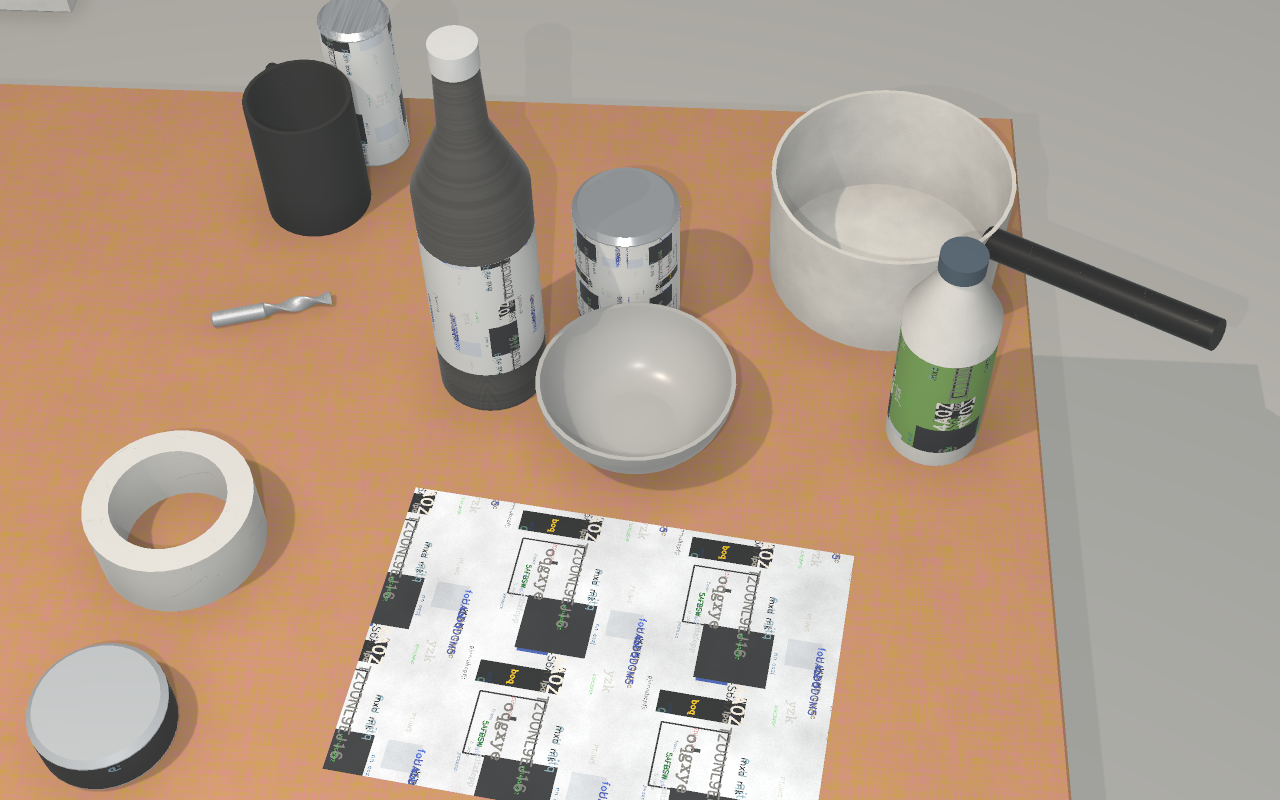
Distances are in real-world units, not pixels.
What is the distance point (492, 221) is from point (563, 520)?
0.700ft

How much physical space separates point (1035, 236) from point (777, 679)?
131.4cm

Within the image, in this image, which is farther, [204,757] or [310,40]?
[310,40]

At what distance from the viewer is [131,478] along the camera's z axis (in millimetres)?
1160

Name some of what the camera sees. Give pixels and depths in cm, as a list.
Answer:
- bottle (476, 238): 109.7 cm
- mug (312, 161): 127.9 cm

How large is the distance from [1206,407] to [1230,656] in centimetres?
33.9

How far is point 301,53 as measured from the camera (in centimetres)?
252.4

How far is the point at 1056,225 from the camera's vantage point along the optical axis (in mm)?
2299

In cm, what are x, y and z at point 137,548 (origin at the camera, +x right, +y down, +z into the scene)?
(-31.6, 9.3, 111.5)

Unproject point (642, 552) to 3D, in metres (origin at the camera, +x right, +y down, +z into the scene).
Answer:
(0.002, 0.100, 1.163)

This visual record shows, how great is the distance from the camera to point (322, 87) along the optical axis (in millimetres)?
1319

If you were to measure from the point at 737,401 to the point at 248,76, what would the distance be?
1.474 m

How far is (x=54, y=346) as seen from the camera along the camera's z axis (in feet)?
4.194

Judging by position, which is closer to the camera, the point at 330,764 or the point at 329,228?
the point at 330,764

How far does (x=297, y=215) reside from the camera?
4.341 feet

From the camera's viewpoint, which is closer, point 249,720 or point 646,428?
point 249,720

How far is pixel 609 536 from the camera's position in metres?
1.171

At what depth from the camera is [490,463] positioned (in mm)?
1209
